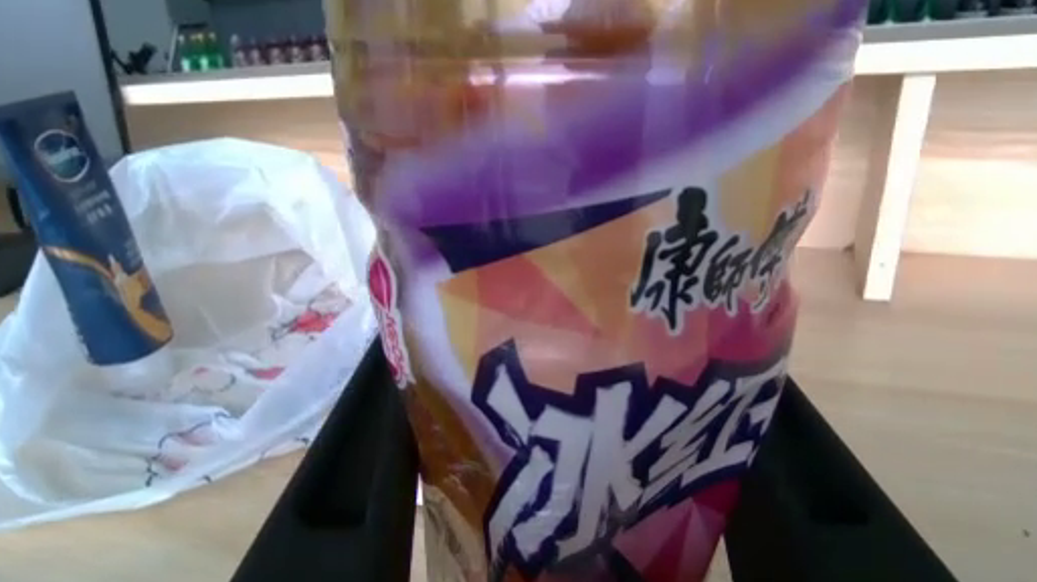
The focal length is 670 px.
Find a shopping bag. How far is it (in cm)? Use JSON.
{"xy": [134, 393], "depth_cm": 45.9}
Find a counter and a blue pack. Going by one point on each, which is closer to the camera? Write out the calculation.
Counter: at (1001, 433), depth ≈ 34.4 cm
Blue pack: at (81, 229), depth ≈ 41.0 cm
Compare the depths: 34.4 < 41.0
Answer: counter
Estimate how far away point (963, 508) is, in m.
0.305
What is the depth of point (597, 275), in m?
0.067
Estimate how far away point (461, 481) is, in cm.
8.7
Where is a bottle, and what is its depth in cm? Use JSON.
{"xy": [599, 334], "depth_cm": 7.0}
